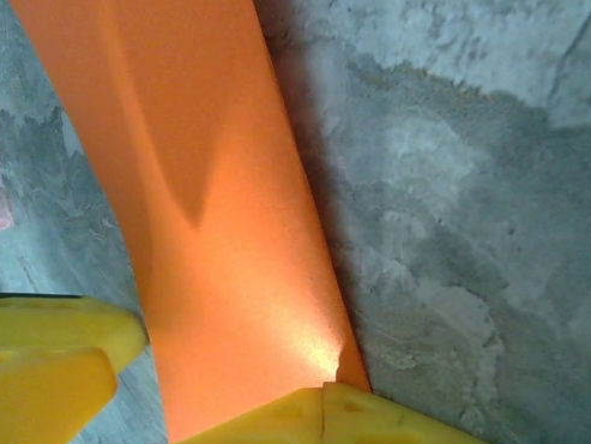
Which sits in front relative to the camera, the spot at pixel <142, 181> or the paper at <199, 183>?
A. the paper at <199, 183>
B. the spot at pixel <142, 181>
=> A
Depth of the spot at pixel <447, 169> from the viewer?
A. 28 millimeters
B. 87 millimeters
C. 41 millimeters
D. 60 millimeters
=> D
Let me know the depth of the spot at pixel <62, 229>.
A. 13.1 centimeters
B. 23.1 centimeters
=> B
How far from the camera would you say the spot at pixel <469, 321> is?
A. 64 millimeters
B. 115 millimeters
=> A
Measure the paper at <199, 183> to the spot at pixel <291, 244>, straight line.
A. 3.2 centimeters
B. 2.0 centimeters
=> A
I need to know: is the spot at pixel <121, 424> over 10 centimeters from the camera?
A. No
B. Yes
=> B
